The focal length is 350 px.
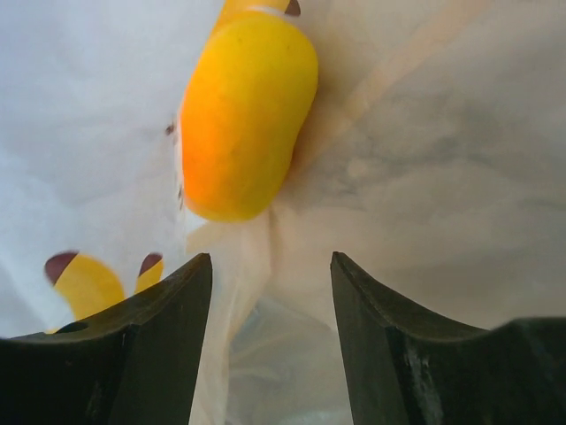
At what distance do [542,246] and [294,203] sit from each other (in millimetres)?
117

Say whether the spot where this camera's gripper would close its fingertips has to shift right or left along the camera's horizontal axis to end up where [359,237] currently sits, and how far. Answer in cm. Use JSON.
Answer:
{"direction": "right", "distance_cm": 4.2}

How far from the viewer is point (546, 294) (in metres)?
0.115

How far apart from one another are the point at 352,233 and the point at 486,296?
6.4 centimetres

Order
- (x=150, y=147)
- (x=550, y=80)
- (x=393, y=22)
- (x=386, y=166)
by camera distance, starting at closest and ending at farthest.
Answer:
(x=550, y=80), (x=393, y=22), (x=386, y=166), (x=150, y=147)

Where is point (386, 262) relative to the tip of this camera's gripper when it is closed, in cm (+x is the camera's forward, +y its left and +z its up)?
(1.3, -5.3, -0.3)

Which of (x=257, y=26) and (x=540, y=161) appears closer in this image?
(x=540, y=161)

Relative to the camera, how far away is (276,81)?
13.1cm

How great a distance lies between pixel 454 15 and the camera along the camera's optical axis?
107mm

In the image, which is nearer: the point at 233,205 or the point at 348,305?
the point at 348,305

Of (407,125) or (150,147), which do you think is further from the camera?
(150,147)

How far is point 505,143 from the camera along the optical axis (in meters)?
0.109

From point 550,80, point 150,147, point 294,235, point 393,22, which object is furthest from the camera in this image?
point 150,147

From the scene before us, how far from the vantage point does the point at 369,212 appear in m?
0.159

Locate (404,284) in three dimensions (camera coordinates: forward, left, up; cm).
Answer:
(15.9, -5.5, -3.2)

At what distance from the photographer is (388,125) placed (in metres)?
0.137

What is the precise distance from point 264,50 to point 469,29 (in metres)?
0.068

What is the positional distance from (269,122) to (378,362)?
9.6 cm

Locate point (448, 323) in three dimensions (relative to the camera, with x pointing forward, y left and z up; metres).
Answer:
(0.074, -0.035, -0.024)

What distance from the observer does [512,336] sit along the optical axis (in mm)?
36

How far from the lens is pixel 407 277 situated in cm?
15.6

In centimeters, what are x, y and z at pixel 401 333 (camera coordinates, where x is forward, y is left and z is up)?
(6.5, -2.2, -2.3)

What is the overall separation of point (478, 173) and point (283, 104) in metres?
0.075

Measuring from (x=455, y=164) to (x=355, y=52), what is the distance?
5.8 cm

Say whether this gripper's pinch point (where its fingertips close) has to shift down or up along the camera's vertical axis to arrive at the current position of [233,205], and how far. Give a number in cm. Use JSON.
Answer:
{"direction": "up", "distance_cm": 2.3}

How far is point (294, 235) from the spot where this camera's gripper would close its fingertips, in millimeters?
59

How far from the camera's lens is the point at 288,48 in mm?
131
